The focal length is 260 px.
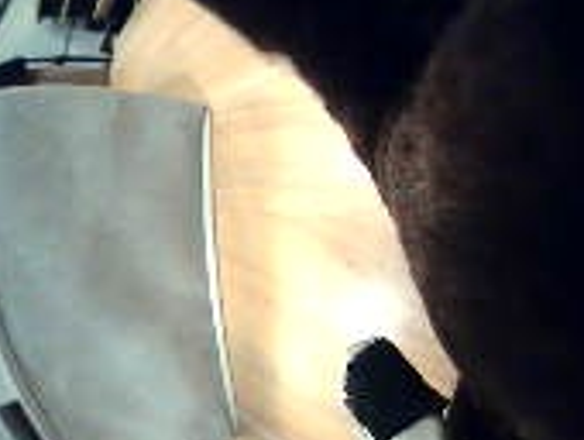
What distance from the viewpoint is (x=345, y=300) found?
11.9 centimetres

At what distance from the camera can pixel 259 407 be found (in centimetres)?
18.4

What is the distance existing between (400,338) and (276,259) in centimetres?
8.1

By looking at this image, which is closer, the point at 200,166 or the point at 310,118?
the point at 310,118

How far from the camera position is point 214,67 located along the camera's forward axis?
18.0 cm

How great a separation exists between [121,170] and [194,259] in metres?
0.078

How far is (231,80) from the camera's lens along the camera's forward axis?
0.545ft

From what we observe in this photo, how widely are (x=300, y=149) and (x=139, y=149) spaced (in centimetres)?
9.9

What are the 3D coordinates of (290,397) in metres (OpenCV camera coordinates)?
(-0.003, 0.123, 0.155)

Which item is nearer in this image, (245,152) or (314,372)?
(314,372)

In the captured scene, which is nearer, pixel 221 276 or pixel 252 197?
pixel 252 197

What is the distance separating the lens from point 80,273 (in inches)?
4.85

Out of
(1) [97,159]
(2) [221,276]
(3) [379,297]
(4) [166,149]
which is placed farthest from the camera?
(2) [221,276]

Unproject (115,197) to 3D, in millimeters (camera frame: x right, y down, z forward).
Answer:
(-104, -16, 139)

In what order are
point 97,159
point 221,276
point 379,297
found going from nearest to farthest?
point 379,297 → point 97,159 → point 221,276

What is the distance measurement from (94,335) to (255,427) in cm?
16.8

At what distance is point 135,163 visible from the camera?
147 mm

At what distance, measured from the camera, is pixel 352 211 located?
0.114 m

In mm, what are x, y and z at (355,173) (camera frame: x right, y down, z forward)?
(27, -21, 111)

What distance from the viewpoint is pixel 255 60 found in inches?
5.89

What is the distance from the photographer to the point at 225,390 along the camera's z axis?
0.668ft

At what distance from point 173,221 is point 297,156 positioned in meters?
0.095

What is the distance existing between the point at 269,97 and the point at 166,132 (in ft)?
0.233
